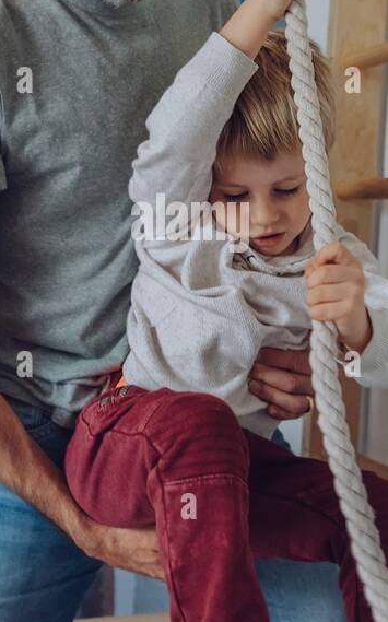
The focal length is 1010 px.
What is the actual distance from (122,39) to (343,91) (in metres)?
0.41

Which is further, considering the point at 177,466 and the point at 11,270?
the point at 11,270

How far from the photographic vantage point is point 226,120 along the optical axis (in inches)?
44.2

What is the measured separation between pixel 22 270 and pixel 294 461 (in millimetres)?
428

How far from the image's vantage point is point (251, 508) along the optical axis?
46.0 inches

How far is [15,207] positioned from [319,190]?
1.83 feet

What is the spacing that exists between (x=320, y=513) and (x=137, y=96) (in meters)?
0.57

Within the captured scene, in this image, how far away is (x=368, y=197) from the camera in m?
1.50

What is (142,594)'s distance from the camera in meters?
1.93

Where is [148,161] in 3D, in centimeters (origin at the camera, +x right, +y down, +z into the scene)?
(-5, -17, 113)

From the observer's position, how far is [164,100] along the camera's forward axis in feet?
3.62

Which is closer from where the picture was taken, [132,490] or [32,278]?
[132,490]

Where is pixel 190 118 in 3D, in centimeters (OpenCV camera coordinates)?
(0, -21, 108)

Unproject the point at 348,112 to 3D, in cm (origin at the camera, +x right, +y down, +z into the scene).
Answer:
(24, -31, 156)

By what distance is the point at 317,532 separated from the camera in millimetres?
1149

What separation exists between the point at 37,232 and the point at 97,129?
6.1 inches

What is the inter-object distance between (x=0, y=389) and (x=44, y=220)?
23cm

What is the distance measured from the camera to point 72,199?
4.24 ft

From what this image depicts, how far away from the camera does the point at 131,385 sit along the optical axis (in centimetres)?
119

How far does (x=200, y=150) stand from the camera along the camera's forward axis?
1110mm

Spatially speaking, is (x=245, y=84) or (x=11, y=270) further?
(x=11, y=270)
